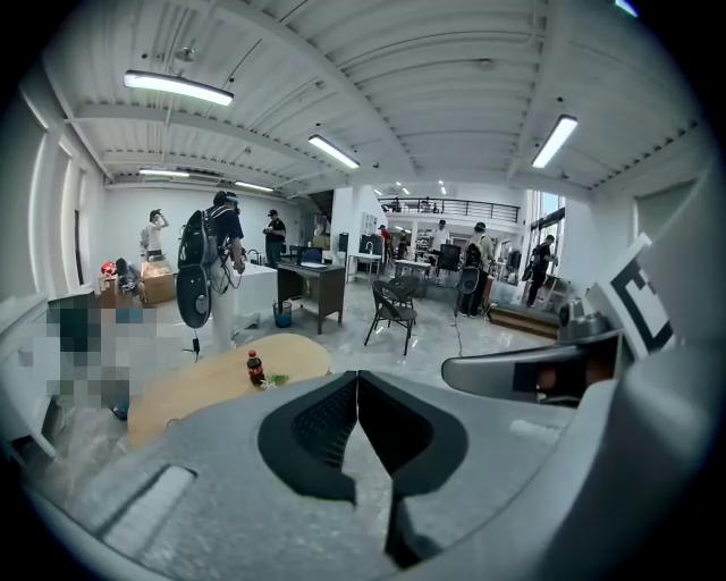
Prompt: Need depth of the surface at column 379, row 286 from the camera. I need it in m. Digits only.
Response: 1.88

Prompt: Need depth of the surface at column 287, row 176 from the camera. I need it in m. Digits only.
Response: 4.20

Prompt: Need depth of the surface at column 447, row 335 from the camera. I need it in m. Digits only.
Response: 2.12

